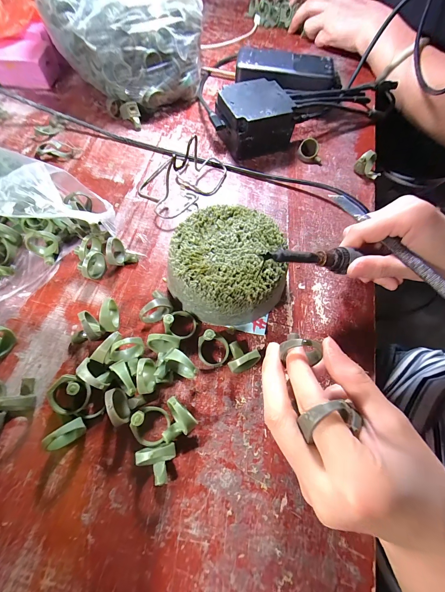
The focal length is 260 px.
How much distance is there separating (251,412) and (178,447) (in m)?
0.060

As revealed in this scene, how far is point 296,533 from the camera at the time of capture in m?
0.169

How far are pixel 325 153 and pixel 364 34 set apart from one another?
259 millimetres

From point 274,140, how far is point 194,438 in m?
0.337

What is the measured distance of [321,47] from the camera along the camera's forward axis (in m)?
0.459

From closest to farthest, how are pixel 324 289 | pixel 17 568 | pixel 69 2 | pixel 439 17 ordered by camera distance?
1. pixel 17 568
2. pixel 324 289
3. pixel 69 2
4. pixel 439 17

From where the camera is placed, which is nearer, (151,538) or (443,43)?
(151,538)

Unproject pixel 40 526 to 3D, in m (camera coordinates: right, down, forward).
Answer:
(-0.119, 0.151, 0.166)

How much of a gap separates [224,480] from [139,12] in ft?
1.516

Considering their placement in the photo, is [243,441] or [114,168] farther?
[114,168]

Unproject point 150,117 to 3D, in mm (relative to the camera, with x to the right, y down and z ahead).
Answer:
(-99, -248, 358)

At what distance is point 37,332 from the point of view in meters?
0.222

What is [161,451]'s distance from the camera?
0.166 m

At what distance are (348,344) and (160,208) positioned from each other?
0.780ft

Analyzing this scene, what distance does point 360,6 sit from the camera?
0.408 meters

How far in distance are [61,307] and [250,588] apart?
0.247 meters

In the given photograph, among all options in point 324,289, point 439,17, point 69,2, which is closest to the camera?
point 324,289

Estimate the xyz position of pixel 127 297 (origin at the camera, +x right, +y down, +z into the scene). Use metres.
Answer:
(-0.089, 0.002, 0.240)

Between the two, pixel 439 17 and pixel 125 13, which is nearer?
pixel 125 13

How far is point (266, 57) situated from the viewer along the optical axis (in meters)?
0.347

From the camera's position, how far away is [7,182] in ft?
0.711

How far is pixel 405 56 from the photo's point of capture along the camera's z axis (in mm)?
378

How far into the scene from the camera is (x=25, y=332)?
0.220m
